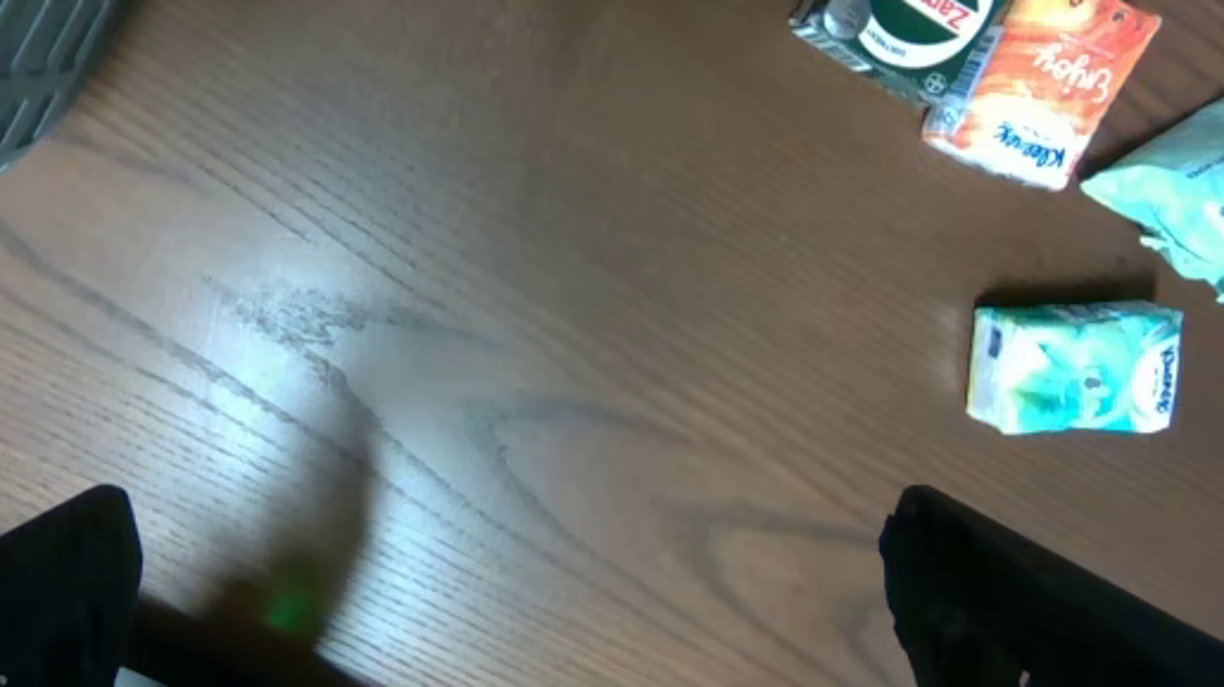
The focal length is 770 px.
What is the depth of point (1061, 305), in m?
0.335
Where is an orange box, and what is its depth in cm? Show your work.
Position in the image: (1044, 70)
Edges: (989, 48), (1102, 114)
Size in the image = sqrt((1102 - 989)**2 + (114 - 48)**2) = 131 px
Actual size ~ 5.0 cm
Distance = focal length * actual size / size in the image = 770 * 5.0 / 131 = 29.4 cm
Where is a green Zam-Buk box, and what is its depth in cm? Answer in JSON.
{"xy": [909, 3], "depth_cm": 28.9}
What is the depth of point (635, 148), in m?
0.322
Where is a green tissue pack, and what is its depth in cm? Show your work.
Position in the image: (1075, 360)
Edges: (1074, 303), (1074, 429)
Size in the image = 429 - 303 = 126 px
Actual size ~ 5.3 cm
Distance = focal length * actual size / size in the image = 770 * 5.3 / 126 = 32.4 cm
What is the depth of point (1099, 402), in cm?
32.1
